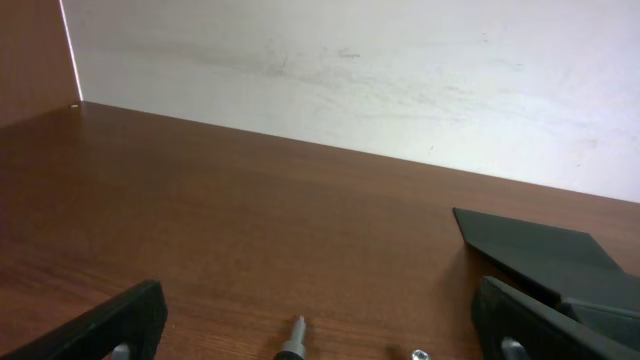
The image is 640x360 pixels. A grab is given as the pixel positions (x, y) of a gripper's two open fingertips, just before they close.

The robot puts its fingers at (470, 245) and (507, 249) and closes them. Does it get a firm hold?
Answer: No

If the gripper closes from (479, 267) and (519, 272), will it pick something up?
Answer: Yes

